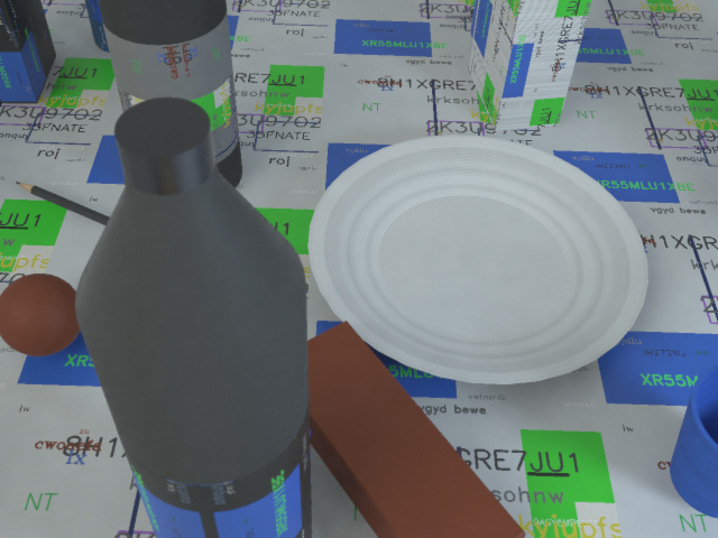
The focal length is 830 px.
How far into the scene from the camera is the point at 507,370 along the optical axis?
55.6 cm

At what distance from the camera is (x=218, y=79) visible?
60.4 centimetres

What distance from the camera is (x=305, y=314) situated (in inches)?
12.86

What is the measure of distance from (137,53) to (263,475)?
1.097 ft

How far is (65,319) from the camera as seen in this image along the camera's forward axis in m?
0.547

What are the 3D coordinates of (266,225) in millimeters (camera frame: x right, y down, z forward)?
(-34, -16, 307)

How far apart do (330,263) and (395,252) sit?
5.9 centimetres

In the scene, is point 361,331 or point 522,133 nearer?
point 361,331

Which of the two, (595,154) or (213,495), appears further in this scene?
(595,154)

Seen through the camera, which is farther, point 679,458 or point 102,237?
point 679,458

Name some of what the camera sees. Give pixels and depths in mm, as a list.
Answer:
- plate (478,259): 643 mm
- pencil (65,203): 664 mm
- ball (37,315): 536 mm

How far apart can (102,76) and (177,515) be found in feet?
1.755

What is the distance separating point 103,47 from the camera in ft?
2.644

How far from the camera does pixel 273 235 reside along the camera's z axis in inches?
12.15

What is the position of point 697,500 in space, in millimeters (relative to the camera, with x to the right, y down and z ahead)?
(206, 141, 506)

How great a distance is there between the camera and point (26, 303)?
536mm

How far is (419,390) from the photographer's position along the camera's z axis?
0.566 meters

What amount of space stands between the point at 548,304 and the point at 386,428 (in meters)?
0.179
